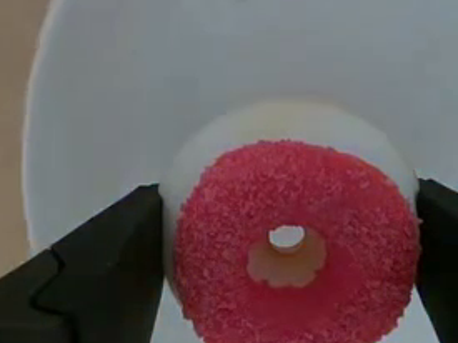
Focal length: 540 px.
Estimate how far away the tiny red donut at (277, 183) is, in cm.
8.9
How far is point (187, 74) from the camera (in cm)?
11.5
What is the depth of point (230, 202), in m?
0.08
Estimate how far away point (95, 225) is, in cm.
8.4
